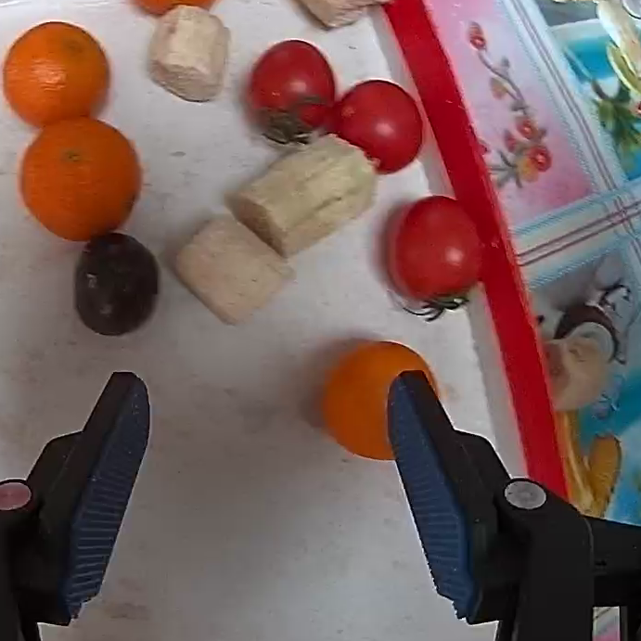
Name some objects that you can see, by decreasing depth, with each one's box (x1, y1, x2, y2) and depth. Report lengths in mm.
red tomato: [332, 80, 423, 173]; 176 mm
red tomato: [248, 40, 336, 143]; 174 mm
beige root vegetable chunk: [149, 6, 229, 102]; 173 mm
red tomato: [387, 196, 481, 318]; 167 mm
beige root vegetable chunk: [229, 135, 377, 258]; 163 mm
orange fruit: [2, 21, 109, 126]; 157 mm
beige root vegetable chunk: [173, 215, 293, 325]; 156 mm
orange fruit: [19, 117, 141, 241]; 150 mm
orange fruit: [322, 341, 439, 460]; 150 mm

